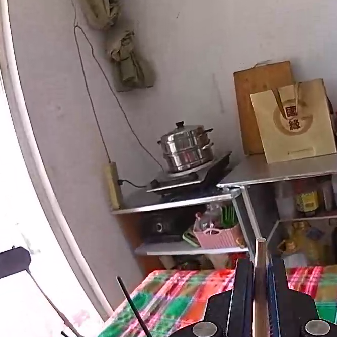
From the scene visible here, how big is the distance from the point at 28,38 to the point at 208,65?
3.228 feet

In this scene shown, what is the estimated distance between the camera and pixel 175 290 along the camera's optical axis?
65.8 cm

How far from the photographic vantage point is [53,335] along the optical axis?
174.2cm

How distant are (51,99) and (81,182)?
44.0 cm

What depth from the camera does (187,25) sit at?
63.74 inches

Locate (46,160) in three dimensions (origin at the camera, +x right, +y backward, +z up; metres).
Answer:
(-0.589, -1.392, 0.044)

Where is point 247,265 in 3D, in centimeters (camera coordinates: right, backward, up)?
(2.8, -10.7, -3.6)

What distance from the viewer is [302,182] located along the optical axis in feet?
4.573

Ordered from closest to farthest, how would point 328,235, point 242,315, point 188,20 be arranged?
point 242,315, point 328,235, point 188,20

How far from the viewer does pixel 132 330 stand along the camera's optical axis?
22.40 inches

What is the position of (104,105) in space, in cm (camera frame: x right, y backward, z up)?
(-36.6, -167.1, 34.4)

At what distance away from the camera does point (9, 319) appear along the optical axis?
2080 millimetres

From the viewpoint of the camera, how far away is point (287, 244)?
4.728 ft

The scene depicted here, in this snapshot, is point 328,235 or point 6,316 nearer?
point 328,235

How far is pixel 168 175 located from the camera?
4.936ft

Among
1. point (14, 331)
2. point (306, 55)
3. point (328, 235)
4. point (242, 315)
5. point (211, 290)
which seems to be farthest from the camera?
point (14, 331)

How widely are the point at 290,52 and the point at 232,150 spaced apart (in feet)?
2.039

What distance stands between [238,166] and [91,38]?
43.02 inches

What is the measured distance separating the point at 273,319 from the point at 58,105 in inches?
60.83

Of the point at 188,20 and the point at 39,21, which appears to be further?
the point at 188,20

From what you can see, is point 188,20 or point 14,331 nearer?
point 188,20

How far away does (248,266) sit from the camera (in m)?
0.107

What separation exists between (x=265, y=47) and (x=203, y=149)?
0.609m
